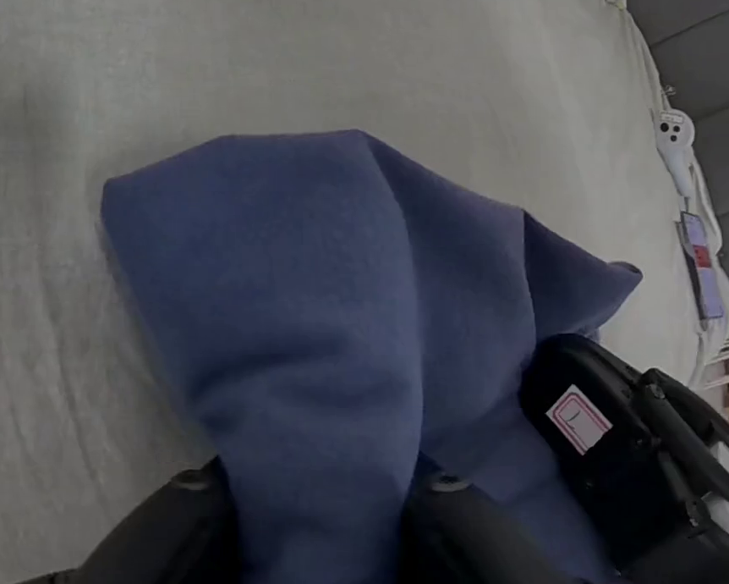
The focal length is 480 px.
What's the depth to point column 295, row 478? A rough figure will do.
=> Around 9 cm.
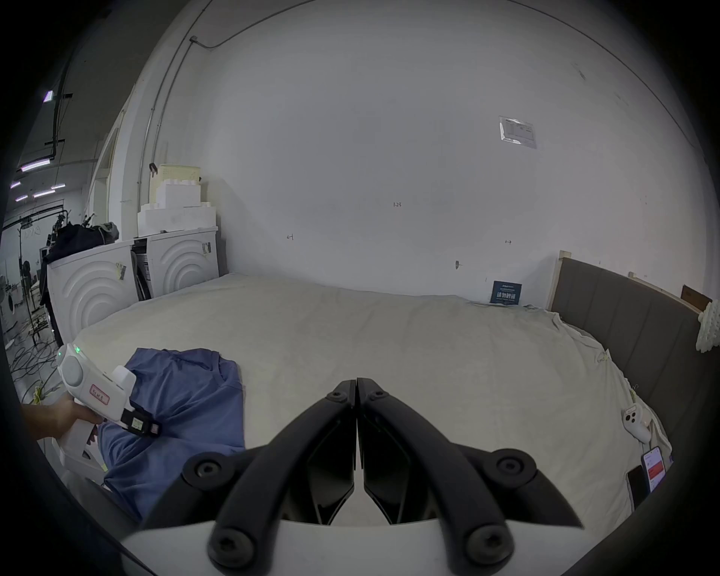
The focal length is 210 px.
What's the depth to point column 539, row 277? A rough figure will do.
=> Around 92 cm.
